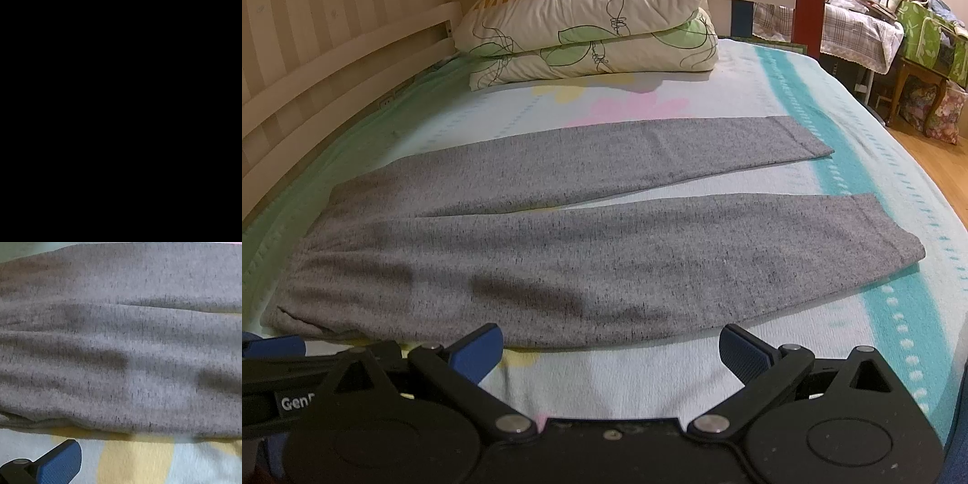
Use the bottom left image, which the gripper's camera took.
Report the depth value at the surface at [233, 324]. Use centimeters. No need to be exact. approx. 36 centimeters
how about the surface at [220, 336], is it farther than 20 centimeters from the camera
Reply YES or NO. YES
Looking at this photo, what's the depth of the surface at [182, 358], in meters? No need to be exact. approx. 0.34 meters
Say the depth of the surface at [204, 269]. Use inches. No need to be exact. approx. 19 inches
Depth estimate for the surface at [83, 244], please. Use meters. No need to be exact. approx. 0.57 meters
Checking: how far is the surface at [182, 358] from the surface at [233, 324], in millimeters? approx. 86 millimeters
